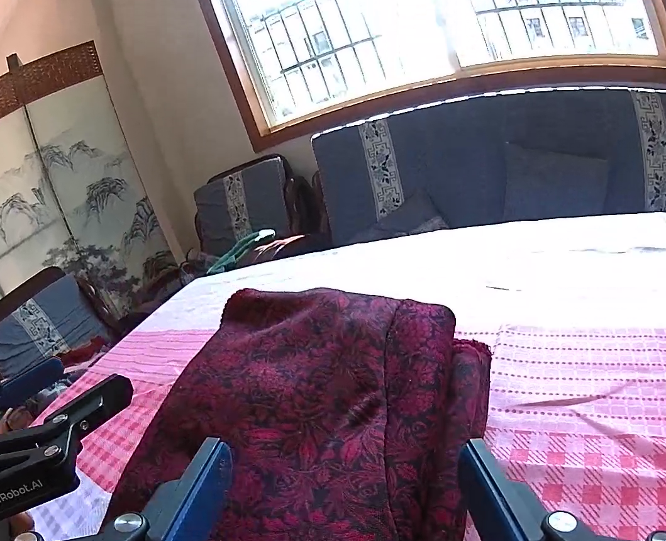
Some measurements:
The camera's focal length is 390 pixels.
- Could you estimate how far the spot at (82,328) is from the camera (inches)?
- approx. 55.1in
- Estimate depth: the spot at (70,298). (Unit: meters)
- approx. 1.382m
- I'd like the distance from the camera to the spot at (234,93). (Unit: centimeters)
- approx. 174.1cm
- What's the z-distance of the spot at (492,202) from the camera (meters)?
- approx. 1.259m
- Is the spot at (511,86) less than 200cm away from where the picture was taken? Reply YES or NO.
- YES
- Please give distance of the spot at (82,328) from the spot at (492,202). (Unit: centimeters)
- approx. 168.5cm
